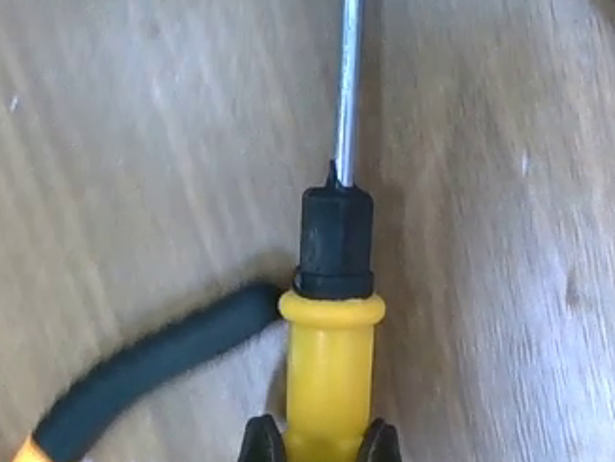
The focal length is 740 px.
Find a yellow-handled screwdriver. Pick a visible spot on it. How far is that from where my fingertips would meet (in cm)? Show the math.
Where the fingertips would meet: at (331, 441), depth ≈ 14.9 cm
Yellow-handled screwdriver: at (332, 310), depth ≈ 12.3 cm
Ahead = object depth − fingertip depth = 12.3 − 14.9 = -2.6 cm
Right of the fingertips ≈ 0.1 cm
Down from the fingertips ≈ -2.5 cm
Total distance = √(ahead² + right² + down²) = √((-2.6)² + 0.1² + (-2.5)²) = 3.6 cm
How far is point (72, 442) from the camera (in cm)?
15.1
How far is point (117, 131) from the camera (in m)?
0.140
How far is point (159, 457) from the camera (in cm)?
16.5
